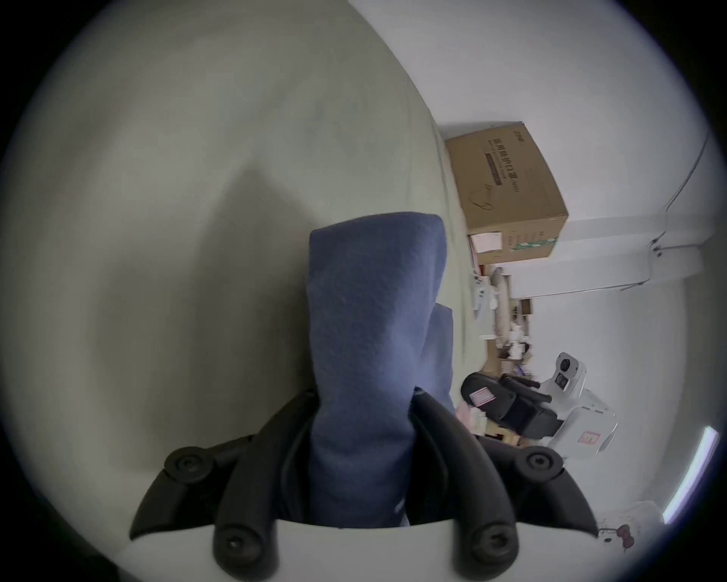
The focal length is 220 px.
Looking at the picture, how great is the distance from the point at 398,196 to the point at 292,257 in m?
0.173

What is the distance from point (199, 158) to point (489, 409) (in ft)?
0.950

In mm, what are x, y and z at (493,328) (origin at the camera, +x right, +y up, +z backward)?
(605, -169, -881)

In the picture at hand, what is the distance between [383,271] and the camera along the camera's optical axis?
0.077 metres

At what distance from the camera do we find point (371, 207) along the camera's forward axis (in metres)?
0.176

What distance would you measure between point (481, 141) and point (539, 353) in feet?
8.157

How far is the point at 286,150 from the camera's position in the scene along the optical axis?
10.2 centimetres

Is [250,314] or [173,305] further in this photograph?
[250,314]

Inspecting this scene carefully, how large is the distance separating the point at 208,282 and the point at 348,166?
5.37 inches

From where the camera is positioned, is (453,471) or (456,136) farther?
(456,136)

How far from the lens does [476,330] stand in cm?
72.7

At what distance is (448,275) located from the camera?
381 millimetres

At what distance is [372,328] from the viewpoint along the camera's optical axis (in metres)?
0.072

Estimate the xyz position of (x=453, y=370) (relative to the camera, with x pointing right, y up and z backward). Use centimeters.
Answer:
(17.0, -14.7, -36.8)

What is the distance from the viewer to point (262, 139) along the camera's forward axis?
88mm

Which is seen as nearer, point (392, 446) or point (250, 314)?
point (392, 446)

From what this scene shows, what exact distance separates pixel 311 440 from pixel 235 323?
0.053 m

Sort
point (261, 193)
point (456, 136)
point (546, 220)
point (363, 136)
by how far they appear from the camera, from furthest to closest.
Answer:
1. point (456, 136)
2. point (546, 220)
3. point (363, 136)
4. point (261, 193)

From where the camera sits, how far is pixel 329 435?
0.208 feet

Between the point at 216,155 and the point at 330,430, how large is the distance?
121mm

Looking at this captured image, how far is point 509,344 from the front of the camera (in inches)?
61.67

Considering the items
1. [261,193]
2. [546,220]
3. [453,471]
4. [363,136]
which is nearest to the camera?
[453,471]

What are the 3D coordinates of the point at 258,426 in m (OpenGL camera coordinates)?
(-0.046, -0.059, -0.076)
